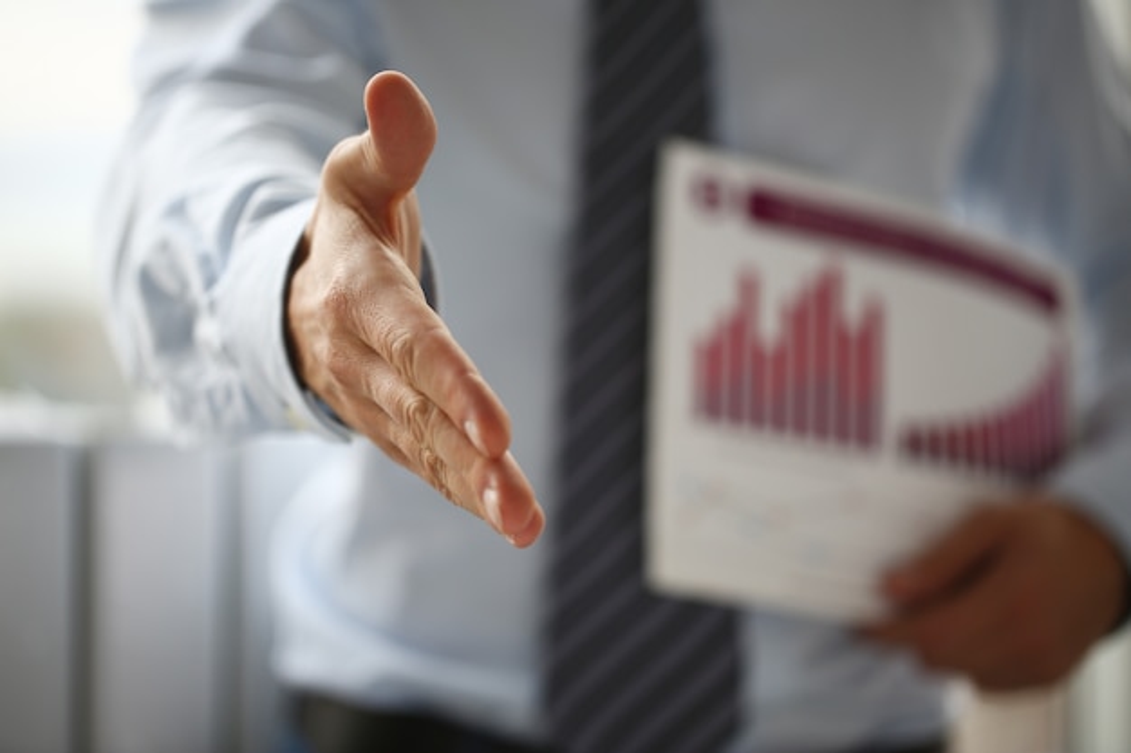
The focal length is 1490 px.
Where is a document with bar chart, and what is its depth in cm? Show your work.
Position in the image: (835, 385)
Endpoints: (709, 598), (933, 219)
Size in the image = √((933 − 709)² + (598 − 219)²) = 440 px
Real size ≈ 24.0 cm
Distance from the camera = focal length × real size / size in the image = 1490 × 24.0 / 440 = 81.3 cm
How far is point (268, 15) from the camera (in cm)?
41.4
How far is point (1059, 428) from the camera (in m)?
0.97
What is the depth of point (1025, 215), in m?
1.13
